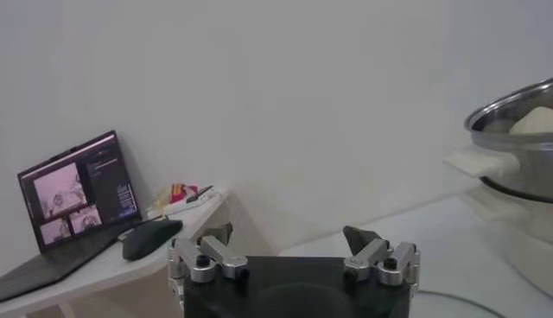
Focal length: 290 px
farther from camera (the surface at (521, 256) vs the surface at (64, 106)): the surface at (64, 106)
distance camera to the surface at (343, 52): 62.9 centimeters
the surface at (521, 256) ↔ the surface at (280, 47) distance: 56.5 centimeters
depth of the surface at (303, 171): 69.5 centimeters
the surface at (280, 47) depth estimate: 64.6 centimeters
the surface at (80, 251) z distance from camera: 63.1 centimeters
